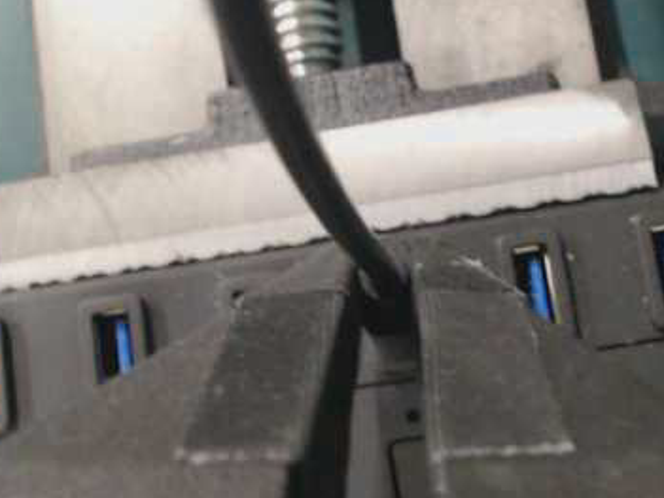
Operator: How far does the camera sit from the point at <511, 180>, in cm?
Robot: About 19 centimetres
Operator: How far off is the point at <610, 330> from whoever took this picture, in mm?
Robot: About 180 millimetres
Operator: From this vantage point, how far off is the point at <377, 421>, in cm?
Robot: About 18 centimetres
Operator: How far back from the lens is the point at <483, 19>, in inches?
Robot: About 9 inches
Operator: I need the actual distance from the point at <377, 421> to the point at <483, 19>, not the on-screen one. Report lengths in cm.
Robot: About 8 centimetres
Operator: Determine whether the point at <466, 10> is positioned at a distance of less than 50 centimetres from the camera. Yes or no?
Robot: Yes
